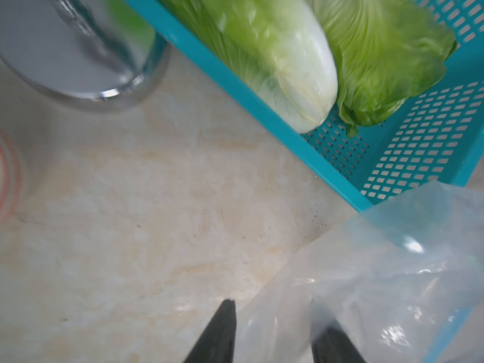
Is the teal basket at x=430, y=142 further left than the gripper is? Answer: No.
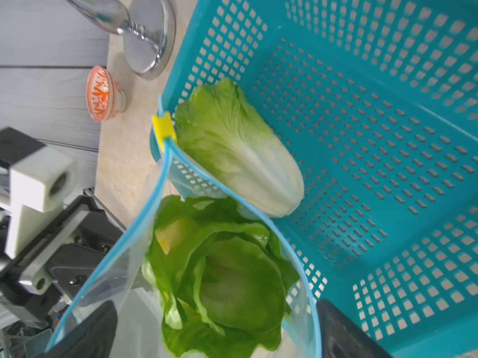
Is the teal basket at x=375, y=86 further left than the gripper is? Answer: No.
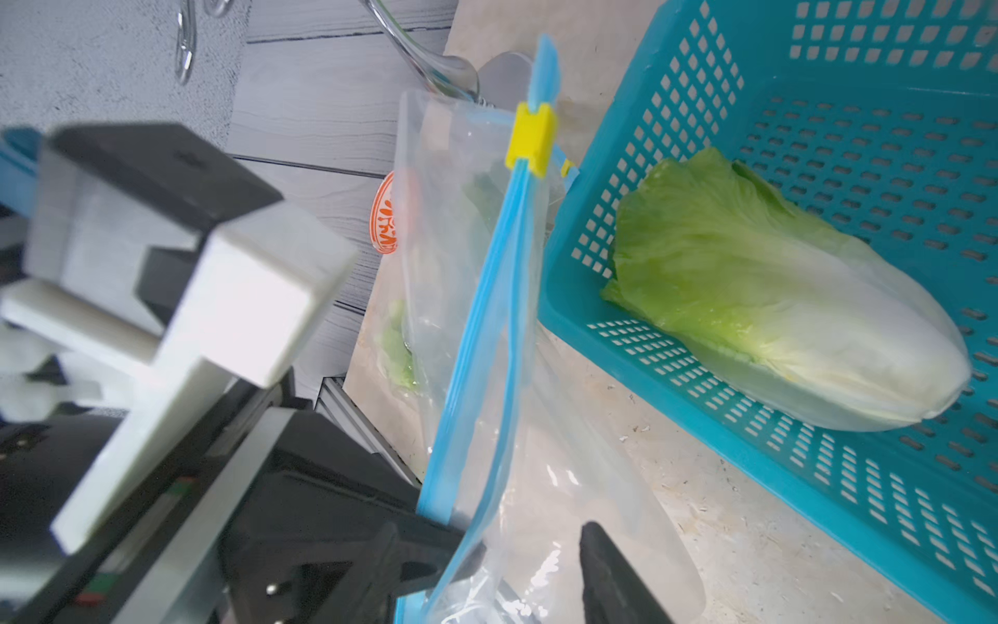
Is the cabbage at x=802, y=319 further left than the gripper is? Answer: No.
